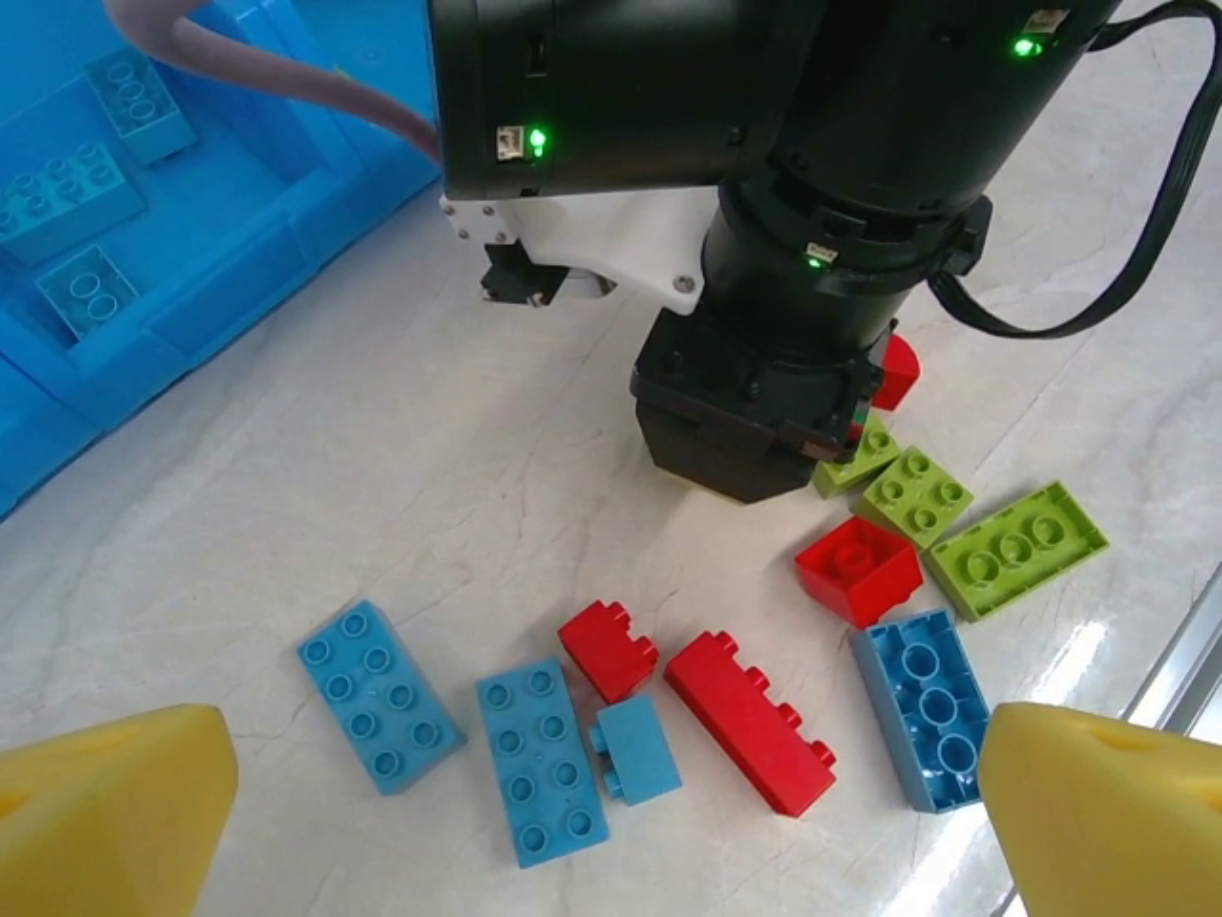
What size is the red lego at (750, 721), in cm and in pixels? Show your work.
Actual span ≈ 6.3 cm
Opposite edges: (686, 648), (818, 797)
Apparent span = sqrt((818 - 686)^2 + (797 - 648)^2) = 199 px
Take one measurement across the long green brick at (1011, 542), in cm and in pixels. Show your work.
Actual span ≈ 3.1 cm
Opposite edges: (995, 514), (1036, 586)
Apparent span = sqrt((1036 - 995)^2 + (586 - 514)^2) = 83 px
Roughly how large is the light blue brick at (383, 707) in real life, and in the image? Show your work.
Actual span ≈ 6.4 cm
Opposite edges: (328, 625), (426, 771)
Apparent span = sqrt((426 - 328)^2 + (771 - 625)^2) = 176 px
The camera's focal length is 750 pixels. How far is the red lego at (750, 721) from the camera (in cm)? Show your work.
Depth = focal length * actual span / apparent span = 750 * 6.3 / 199 = 23.7 cm
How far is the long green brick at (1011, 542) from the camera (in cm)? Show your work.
Depth = focal length * actual span / apparent span = 750 * 3.1 / 83 = 28.0 cm
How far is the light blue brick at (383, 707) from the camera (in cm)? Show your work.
Depth = focal length * actual span / apparent span = 750 * 6.4 / 176 = 27.3 cm
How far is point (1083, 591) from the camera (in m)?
0.295
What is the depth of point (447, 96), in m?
0.116
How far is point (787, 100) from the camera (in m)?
0.128
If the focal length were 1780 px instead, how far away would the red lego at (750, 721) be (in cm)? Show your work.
Depth = focal length * actual span / apparent span = 1780 * 6.3 / 199 = 56.4 cm
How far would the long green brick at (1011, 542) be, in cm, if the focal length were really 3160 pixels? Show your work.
Depth = focal length * actual span / apparent span = 3160 * 3.1 / 83 = 118.0 cm
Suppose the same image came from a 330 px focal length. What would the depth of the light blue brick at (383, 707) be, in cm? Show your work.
Depth = focal length * actual span / apparent span = 330 * 6.4 / 176 = 12.0 cm
